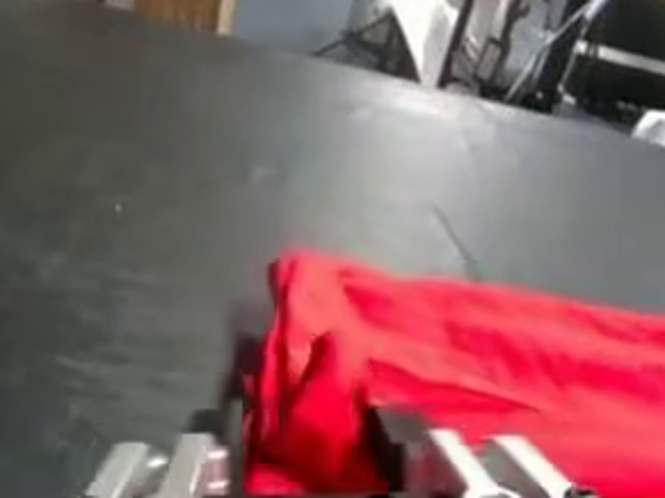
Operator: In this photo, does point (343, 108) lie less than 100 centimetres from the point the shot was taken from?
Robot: Yes.
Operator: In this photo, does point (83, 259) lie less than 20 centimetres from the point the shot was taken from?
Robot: No.
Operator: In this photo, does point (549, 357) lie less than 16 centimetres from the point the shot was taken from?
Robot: No.
